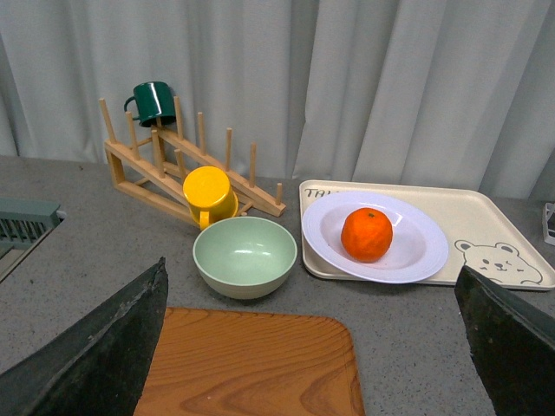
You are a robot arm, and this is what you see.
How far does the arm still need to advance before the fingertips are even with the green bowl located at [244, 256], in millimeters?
331 mm.

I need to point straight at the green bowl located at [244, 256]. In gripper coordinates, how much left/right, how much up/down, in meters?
0.057 m left / 0.242 m down.

